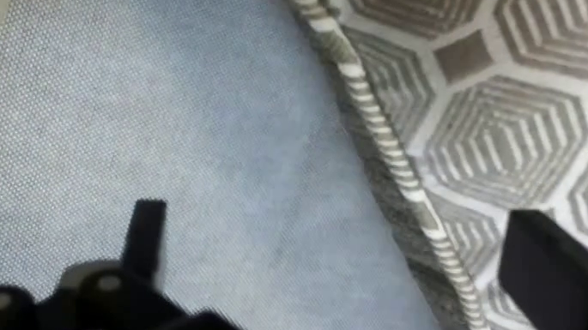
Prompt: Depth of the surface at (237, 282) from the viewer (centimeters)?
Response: 26.1cm.

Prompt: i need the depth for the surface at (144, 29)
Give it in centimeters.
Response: 22.3cm.

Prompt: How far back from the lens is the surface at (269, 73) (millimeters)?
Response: 253mm.

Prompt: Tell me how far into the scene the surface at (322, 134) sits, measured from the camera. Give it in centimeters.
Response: 27.1cm.

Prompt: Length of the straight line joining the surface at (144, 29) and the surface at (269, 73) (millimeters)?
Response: 54mm.

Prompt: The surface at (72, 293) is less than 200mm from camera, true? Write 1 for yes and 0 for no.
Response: 1

